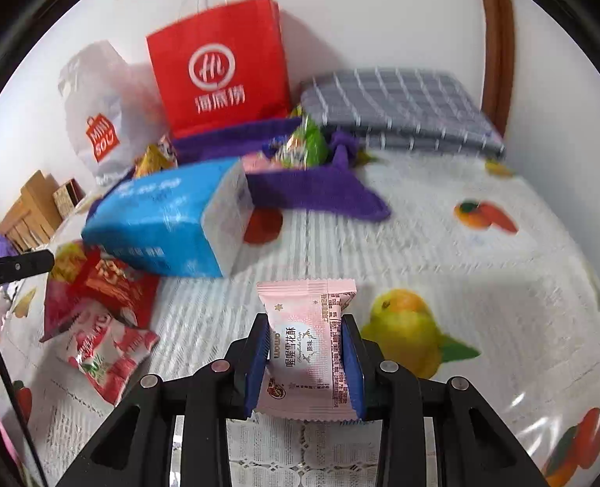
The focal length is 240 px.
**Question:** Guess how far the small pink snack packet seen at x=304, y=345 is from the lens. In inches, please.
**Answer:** 4.1 inches

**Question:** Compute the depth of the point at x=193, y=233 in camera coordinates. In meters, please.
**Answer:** 0.141 meters

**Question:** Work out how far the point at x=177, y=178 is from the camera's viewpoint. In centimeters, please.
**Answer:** 17.3 centimeters

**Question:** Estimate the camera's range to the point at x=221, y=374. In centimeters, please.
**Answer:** 7.0 centimeters

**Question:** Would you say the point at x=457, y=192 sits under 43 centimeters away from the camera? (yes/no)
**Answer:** yes

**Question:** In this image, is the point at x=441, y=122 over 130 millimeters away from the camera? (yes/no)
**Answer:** yes

